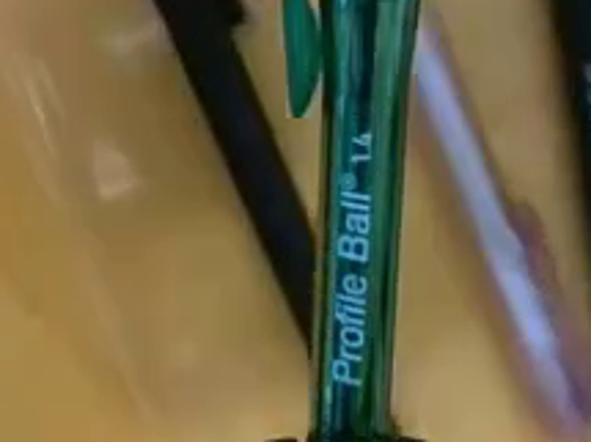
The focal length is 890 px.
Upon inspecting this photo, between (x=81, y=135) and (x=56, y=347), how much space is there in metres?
0.04

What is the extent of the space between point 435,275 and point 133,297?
0.06 m

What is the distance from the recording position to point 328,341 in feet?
0.31

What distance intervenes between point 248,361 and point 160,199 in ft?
0.12

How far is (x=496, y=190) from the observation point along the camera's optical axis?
0.561 ft

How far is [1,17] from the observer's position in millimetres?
156

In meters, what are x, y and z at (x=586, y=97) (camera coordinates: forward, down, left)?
(0.166, -0.022, -0.053)

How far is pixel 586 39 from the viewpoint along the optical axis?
6.50 inches

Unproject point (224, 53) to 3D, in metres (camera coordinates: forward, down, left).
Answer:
(0.158, -0.029, 0.013)

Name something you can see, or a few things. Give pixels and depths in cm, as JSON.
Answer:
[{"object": "green pen", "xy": [347, 193], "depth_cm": 9.1}]

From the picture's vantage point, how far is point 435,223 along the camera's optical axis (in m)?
0.17

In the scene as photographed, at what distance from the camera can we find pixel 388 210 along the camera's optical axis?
92mm

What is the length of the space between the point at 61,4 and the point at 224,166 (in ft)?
0.13

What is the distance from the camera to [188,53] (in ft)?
0.52

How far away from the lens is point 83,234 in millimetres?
162

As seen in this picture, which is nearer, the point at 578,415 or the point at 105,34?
the point at 105,34
